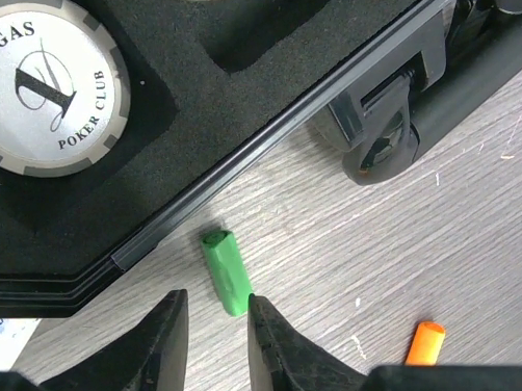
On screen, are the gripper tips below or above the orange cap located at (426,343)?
The gripper tips appear above the orange cap located at (426,343) in the shot.

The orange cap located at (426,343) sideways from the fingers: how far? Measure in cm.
10.1 centimetres right, roughly.

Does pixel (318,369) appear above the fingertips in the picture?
No.

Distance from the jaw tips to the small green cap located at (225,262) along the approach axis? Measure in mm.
15 millimetres more.

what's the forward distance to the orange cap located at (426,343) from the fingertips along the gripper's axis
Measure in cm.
About 2.1 centimetres.

